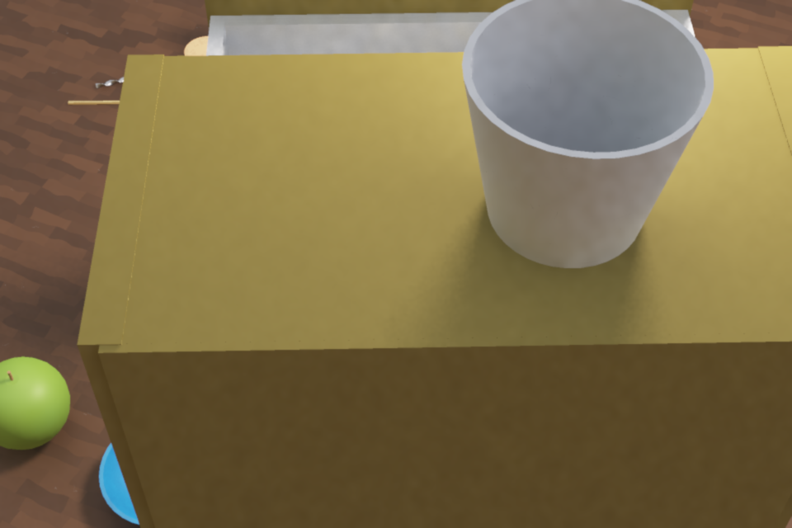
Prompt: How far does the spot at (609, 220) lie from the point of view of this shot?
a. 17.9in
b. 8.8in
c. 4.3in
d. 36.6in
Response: a.

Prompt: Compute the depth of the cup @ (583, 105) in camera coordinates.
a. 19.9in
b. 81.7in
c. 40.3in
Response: a.

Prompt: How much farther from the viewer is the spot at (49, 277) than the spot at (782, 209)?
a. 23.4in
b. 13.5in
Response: a.

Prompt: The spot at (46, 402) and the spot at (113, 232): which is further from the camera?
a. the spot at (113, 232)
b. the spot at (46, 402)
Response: b.

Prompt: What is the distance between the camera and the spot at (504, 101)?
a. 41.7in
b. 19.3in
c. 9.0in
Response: b.

